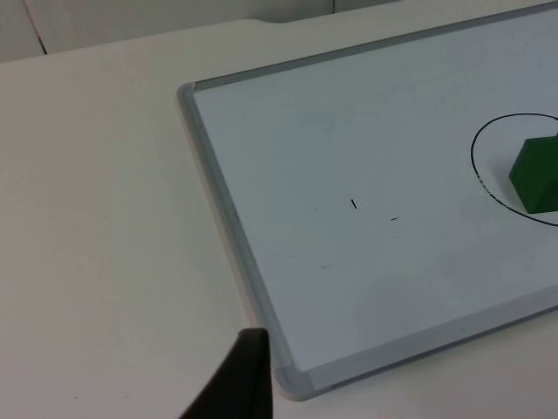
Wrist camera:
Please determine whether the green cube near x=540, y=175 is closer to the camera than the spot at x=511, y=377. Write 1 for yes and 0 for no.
0
